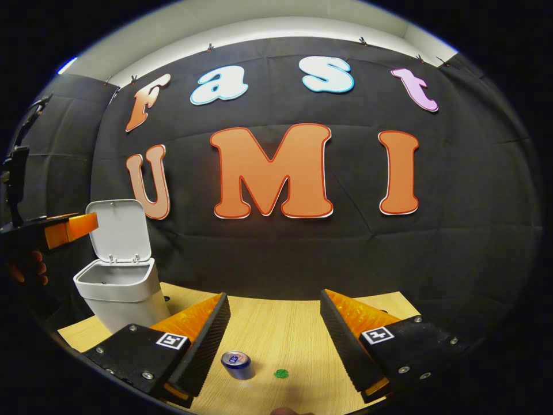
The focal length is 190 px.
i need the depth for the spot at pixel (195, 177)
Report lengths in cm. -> about 54.7 cm
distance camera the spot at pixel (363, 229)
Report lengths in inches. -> about 19.9 in
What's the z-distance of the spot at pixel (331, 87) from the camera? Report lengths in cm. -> about 46.0 cm
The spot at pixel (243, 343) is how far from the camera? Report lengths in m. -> about 0.368 m
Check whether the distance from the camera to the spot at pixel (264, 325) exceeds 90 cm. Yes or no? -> no
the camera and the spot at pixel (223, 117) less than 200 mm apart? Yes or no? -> no
